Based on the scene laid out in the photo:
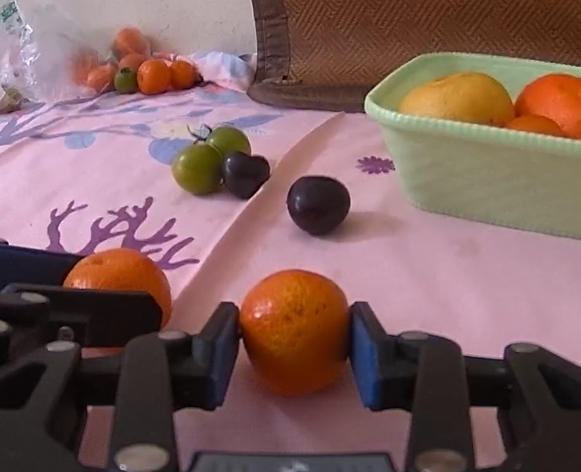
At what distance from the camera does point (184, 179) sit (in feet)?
0.900

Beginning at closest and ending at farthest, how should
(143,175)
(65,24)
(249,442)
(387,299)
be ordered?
(249,442) < (387,299) < (143,175) < (65,24)

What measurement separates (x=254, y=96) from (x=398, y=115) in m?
0.271

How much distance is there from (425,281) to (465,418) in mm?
140

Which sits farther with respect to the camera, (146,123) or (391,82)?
(146,123)

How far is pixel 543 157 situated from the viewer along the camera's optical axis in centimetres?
19.6

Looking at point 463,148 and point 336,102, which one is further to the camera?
point 336,102

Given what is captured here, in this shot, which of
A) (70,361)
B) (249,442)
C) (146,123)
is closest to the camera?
(70,361)

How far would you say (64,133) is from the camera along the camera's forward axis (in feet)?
1.292

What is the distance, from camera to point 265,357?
133 millimetres

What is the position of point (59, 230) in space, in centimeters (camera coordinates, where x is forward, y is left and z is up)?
(25.8, 12.7, 0.1)

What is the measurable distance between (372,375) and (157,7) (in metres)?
0.550

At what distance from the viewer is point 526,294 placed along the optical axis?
18.8 centimetres

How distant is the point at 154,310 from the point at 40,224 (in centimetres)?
15.5

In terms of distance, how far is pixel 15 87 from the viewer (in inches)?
18.96

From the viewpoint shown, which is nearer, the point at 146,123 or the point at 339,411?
the point at 339,411

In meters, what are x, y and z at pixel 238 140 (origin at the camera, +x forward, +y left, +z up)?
(0.293, 0.031, 0.056)

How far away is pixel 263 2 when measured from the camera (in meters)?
0.481

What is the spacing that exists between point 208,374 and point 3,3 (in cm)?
58.6

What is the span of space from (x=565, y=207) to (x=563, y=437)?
7.06 inches

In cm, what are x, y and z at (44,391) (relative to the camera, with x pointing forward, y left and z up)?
(7.2, 3.9, -2.6)

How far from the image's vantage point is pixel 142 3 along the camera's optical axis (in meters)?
0.539

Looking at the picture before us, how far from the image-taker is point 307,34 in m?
0.481
